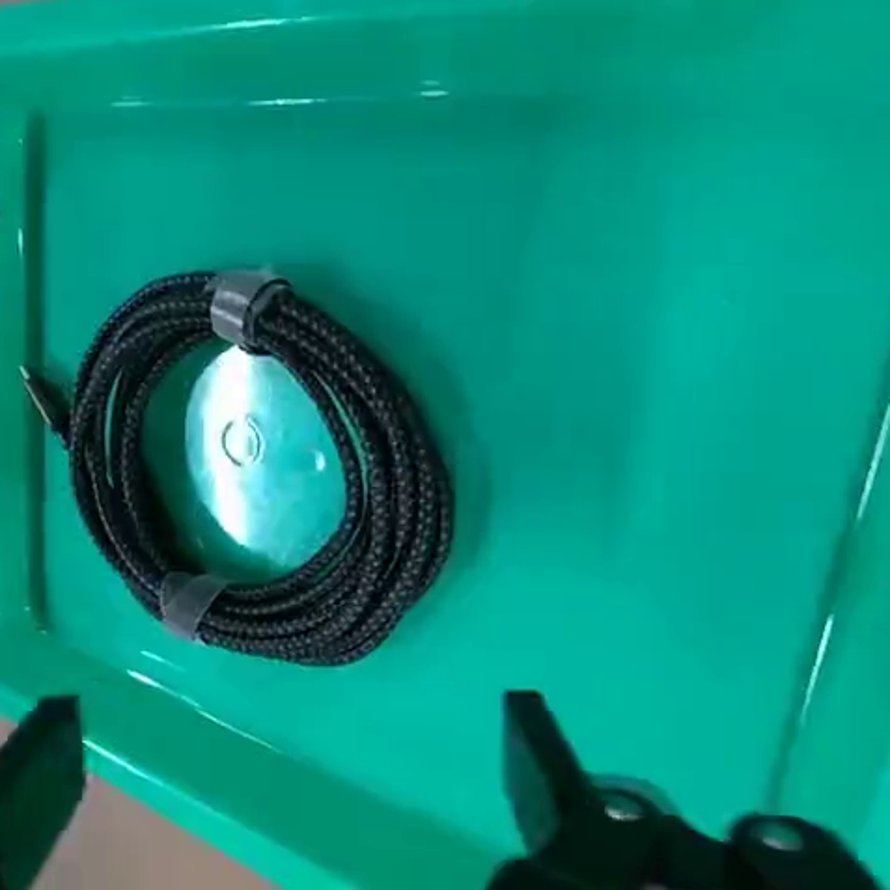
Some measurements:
The gripper tips — how far from the emerald-green square plastic tray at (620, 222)? Answer: roughly 13.5 cm
